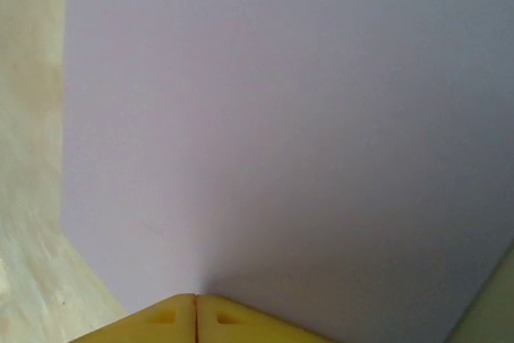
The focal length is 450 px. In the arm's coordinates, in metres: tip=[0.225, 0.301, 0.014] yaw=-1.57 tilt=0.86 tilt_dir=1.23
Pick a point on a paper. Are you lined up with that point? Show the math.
Paper: pixel (316, 78)
Where the gripper would land if lowered vertically: (207, 312)
Error right in the image ≈ 0.024 m
Error up in the image ≈ 0.050 m
Image right, in the arm's axes = (cos(yaw), sin(yaw)) = (cos(-1.57), sin(-1.57)) = (0.001, -1.000)
Image up, in the arm's axes = (-sin(yaw), cos(yaw)) = (1.000, 0.001)
Move = error right × image right + error up × image up = 0.024 × (0.001, -1.000) + 0.050 × (1.000, 0.001) = (0.050, -0.024) m
Goal = tip + move = (0.225, 0.301) + (0.050, -0.024) = (0.275, 0.277) m
Length of the move = √(0.050² + (-0.024)²) = 0.055 m
Lined up (within 0.02 m)? 0.055 ≥ 0.02, so no
